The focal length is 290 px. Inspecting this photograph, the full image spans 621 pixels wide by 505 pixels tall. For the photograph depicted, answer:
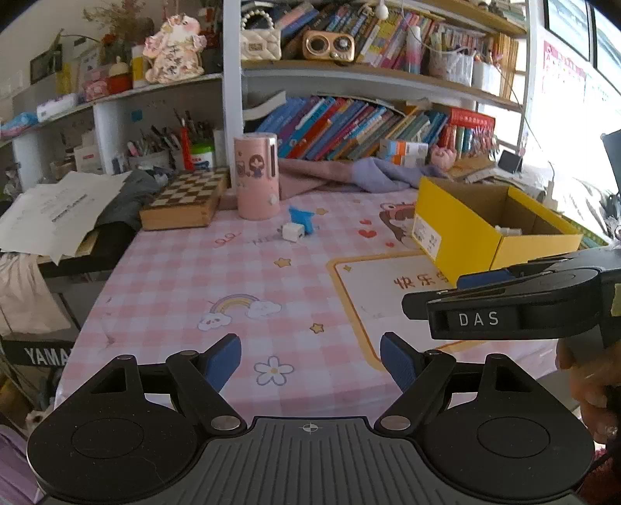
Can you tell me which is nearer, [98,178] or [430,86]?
[98,178]

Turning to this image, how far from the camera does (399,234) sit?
52.8 cm

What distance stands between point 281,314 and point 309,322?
3.6cm

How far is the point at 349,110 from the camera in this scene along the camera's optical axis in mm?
734

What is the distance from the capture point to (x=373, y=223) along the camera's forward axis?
56.4 cm

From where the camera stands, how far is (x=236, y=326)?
1.084 feet

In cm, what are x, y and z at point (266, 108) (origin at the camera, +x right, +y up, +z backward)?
(-11.5, 41.0, -66.0)

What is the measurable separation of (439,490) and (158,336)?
343 millimetres

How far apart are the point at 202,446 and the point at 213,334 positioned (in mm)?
284

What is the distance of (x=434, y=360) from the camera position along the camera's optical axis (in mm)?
90

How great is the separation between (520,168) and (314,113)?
70.5cm

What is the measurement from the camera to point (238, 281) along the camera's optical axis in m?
0.401

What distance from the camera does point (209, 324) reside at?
0.329 m

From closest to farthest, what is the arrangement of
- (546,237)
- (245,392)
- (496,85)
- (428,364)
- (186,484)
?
1. (186,484)
2. (428,364)
3. (245,392)
4. (546,237)
5. (496,85)

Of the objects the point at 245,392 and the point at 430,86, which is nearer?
the point at 245,392

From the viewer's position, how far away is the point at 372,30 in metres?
0.599

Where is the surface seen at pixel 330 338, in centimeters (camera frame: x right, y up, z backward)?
(2.1, -8.0, -32.0)

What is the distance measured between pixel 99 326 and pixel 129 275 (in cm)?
11.7

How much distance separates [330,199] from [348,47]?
0.415m

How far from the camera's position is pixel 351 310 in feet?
1.174

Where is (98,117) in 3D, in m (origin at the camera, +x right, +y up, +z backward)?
(-0.607, 0.426, -0.574)

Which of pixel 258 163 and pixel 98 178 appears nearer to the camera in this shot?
pixel 258 163

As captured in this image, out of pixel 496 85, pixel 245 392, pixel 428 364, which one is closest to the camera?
pixel 428 364
